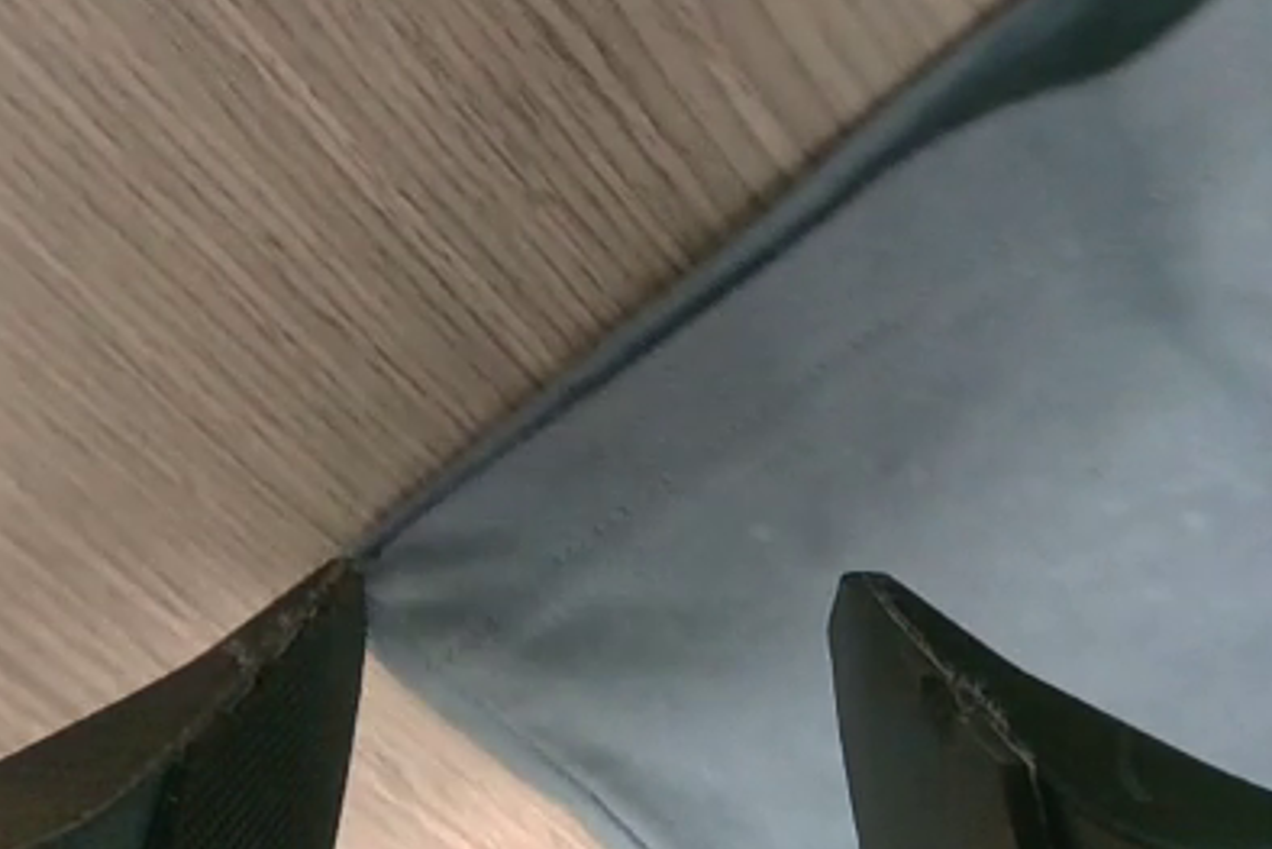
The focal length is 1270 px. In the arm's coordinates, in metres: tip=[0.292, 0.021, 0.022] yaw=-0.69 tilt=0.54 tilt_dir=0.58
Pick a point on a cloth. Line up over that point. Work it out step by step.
Cloth: pixel (1209, 343)
Going straight down, the gripper lands at: (594, 568)
Offset right in the image: about 0.078 m
Offset up in the image: about 0.027 m
Image right, in the arm's axes = (cos(yaw), sin(yaw)) = (cos(-0.69), sin(-0.69)) = (0.771, -0.637)
Image up, in the arm's axes = (-sin(yaw), cos(yaw)) = (0.637, 0.771)
Move = offset right * image right + offset up * image up = 0.078 * (0.771, -0.637) + 0.027 * (0.637, 0.771) = (0.077, -0.029) m
Target = tip + move = (0.292, 0.021) + (0.077, -0.029) = (0.369, -0.008) m
Length of the move = sqrt(0.077^2 + (-0.029)^2) = 0.082 m
Lined up already (within 0.02 m)? 0.082 >= 0.02, so no
